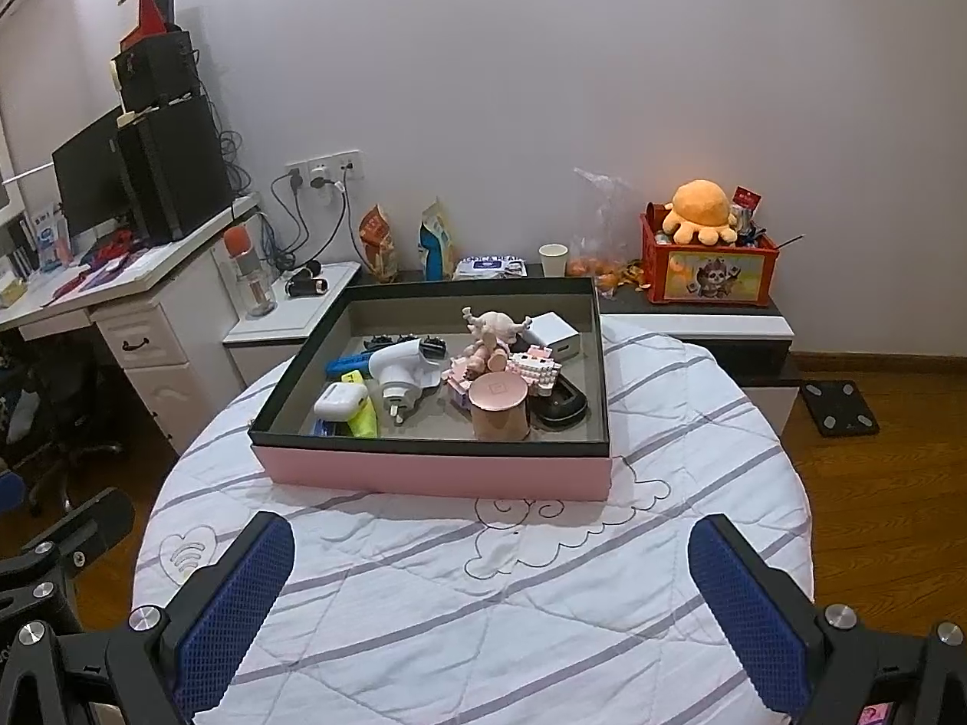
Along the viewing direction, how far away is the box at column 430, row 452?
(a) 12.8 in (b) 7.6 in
a
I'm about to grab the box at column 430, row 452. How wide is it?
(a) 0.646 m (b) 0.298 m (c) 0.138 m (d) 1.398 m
b
